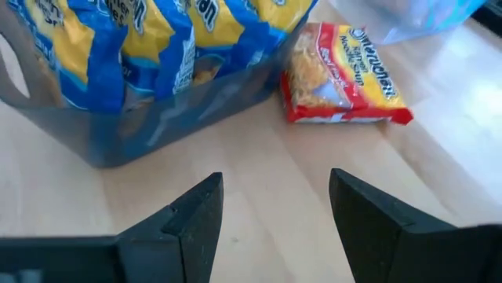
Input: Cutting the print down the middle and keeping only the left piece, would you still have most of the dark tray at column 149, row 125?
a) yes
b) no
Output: a) yes
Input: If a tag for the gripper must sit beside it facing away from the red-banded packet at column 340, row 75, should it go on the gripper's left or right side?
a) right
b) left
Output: b) left
